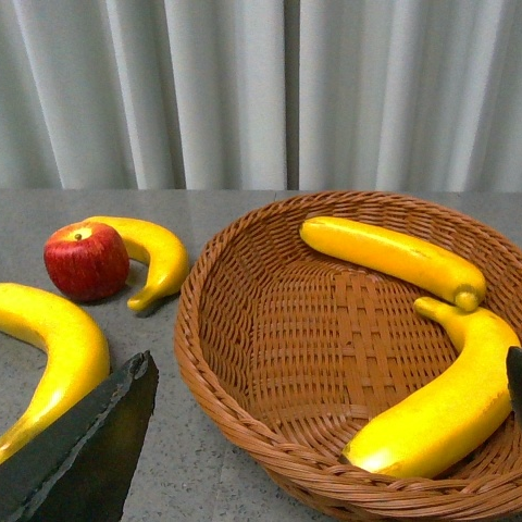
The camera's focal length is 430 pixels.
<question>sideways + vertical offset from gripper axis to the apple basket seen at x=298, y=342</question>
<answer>0.3 cm right, 14.8 cm down</answer>
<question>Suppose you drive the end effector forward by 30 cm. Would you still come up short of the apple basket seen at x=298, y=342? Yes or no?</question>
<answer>no</answer>
